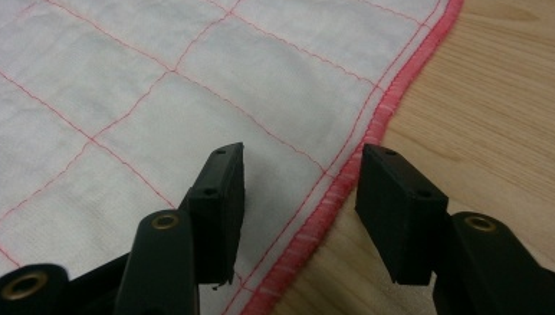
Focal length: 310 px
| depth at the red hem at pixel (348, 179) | 4.6 in |
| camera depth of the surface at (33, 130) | 5.1 in |
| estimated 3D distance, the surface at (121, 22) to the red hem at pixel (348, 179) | 5.5 in |
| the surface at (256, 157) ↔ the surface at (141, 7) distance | 4.4 in |
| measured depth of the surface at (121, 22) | 6.3 in |
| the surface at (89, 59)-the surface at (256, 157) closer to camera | the surface at (256, 157) |
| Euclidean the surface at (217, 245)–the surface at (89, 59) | 5.1 in |
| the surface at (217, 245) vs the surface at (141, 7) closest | the surface at (217, 245) |
